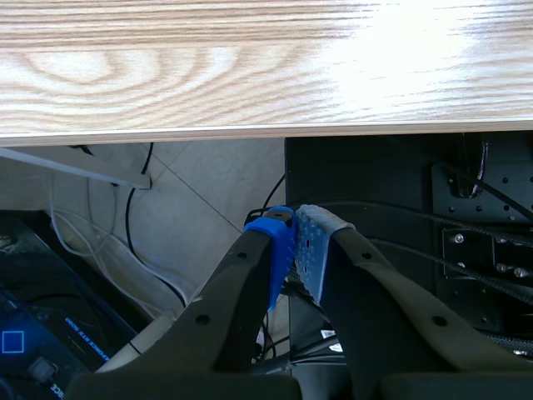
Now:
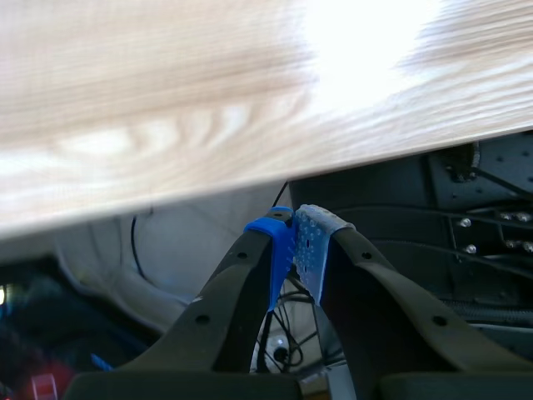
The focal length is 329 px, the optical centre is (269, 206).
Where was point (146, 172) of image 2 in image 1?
[118, 103]
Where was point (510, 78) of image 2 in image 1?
[518, 66]
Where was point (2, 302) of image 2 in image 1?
out of view
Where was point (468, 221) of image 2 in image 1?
[461, 237]
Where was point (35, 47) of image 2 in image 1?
out of view
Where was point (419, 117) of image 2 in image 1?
[414, 92]
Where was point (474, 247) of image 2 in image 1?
[463, 265]
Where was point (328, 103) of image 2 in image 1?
[320, 62]
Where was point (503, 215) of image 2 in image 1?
[498, 239]
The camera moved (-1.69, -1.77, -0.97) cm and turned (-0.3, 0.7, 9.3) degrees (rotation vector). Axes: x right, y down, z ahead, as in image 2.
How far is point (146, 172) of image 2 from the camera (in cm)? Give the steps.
In image 1: (118, 103)
Lens distortion: small
Corrected for the turn = (118, 103) rotated by (0.3, -0.7, -9.3) degrees = (98, 127)
Parallax in x = 98 − 146 = -48 px
Pixels from centre = 98 − 269 = -171 px
Depth = (focal length × move right − pixels from centre × move ahead) / parallax = (329 × (-1.69) − (-171) × (-0.97)) / (-48) = (-556.01 − 165.87) / (-48) = -721.88 / (-48) = 15.0 cm
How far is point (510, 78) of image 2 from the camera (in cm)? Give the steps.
In image 1: (518, 66)
Lens distortion: small
Corrected for the turn = (518, 66) rotated by (0.3, -0.7, -9.3) degrees = (487, 27)
Parallax in y = 27 − 78 = -51 px
Pixels from centre = 27 − 206 = -179 px
Depth = (focal length × move down − pixels from centre × move ahead) / parallax = (329 × (-1.77) − (-179) × (-0.97)) / (-51) = (-582.33 − 173.63) / (-51) = -755.96 / (-51) = 14.8 cm
